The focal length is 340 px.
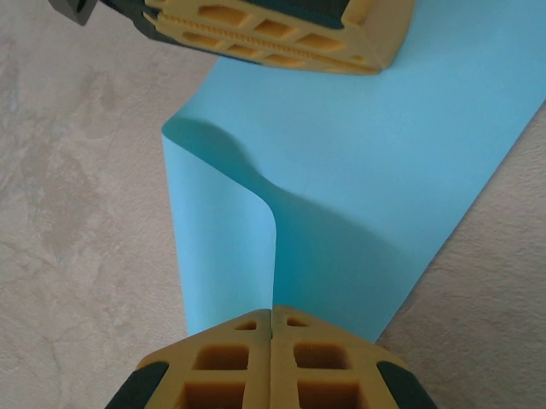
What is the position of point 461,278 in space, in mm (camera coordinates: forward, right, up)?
(83, 47, -19)

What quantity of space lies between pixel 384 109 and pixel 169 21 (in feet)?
0.20

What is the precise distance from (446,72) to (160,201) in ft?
0.34

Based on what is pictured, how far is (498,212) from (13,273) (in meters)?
0.21

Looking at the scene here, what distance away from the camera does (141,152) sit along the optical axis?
0.14 m

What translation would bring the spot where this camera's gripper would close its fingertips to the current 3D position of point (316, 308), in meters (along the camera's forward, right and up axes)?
(0.001, 0.012, 0.004)

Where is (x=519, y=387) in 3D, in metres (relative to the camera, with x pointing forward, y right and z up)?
(0.075, 0.056, -0.042)

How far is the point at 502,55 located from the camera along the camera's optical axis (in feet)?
0.28

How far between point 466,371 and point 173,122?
0.12 m

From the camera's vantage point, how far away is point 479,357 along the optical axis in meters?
0.08

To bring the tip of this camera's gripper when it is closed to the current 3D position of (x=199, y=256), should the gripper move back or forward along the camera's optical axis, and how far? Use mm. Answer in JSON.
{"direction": "forward", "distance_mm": 18}

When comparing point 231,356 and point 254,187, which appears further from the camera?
point 254,187

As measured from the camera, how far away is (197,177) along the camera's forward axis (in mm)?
114

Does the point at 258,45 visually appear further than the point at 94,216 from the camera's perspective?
No

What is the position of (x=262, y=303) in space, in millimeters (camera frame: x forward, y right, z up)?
(100, -3, -30)

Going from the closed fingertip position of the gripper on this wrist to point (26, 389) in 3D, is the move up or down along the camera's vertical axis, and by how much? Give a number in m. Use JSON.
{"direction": "down", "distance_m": 0.051}

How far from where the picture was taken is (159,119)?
0.450 feet

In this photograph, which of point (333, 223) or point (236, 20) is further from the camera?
point (333, 223)

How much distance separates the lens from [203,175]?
11.3 cm

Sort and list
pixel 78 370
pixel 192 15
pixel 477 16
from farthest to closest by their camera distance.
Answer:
pixel 78 370 > pixel 477 16 > pixel 192 15

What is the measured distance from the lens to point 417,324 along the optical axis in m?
0.09

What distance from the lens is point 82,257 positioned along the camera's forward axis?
147mm

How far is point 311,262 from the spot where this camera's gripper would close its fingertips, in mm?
20

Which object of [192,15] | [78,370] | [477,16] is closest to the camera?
[192,15]

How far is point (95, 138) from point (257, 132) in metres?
0.09

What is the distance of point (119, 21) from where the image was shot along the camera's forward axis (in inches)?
6.22

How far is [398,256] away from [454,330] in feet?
0.07
